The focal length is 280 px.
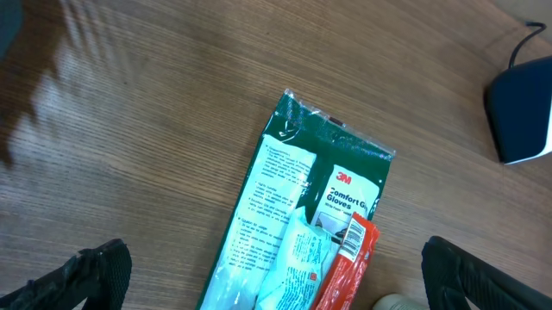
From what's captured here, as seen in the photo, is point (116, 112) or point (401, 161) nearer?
point (116, 112)

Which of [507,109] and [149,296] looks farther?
[507,109]

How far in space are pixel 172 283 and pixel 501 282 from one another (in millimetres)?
220

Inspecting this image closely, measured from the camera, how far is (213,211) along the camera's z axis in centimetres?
24.0

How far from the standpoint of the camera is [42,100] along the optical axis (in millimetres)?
210

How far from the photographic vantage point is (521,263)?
1.168 feet

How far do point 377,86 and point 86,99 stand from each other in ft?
0.929

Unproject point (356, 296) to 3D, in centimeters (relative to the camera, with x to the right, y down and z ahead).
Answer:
(7.8, 13.9, 27.4)

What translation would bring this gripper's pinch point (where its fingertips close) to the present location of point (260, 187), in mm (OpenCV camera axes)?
(-13, -7, 146)

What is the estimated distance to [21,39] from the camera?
21.1 centimetres

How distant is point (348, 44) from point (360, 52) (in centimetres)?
1.6

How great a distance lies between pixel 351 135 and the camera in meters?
0.281

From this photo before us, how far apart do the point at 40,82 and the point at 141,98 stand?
0.234 ft

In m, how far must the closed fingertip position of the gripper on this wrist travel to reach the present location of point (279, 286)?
0.136

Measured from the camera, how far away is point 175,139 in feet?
0.780

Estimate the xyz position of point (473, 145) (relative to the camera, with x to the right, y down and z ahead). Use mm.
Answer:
(251, -13, 354)

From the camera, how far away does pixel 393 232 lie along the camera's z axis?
0.298m

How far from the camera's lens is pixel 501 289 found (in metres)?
0.064

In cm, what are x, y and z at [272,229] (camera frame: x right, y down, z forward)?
(-0.5, 6.2, 23.7)

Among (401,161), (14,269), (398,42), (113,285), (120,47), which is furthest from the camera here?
(398,42)

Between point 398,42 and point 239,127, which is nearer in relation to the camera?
point 239,127

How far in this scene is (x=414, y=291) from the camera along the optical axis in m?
0.297

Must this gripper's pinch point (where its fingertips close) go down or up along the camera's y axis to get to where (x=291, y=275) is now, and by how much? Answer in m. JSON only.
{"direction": "down", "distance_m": 0.058}

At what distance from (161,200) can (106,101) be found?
0.092 m

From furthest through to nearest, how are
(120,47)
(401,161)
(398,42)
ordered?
(398,42)
(401,161)
(120,47)

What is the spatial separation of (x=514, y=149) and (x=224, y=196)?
0.355 metres

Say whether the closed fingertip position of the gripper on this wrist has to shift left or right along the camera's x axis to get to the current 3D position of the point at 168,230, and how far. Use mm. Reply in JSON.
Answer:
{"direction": "left", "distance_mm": 88}
